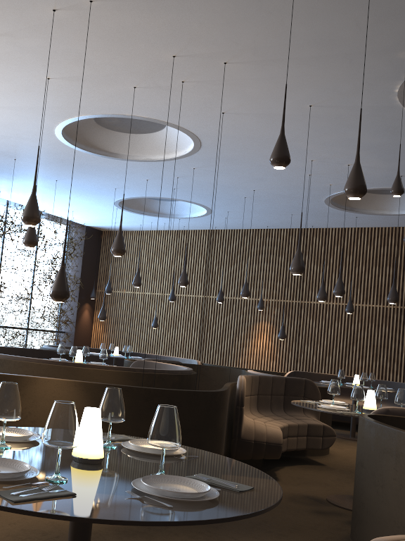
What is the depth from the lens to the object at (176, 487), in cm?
235.6
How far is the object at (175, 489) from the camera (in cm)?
235.5
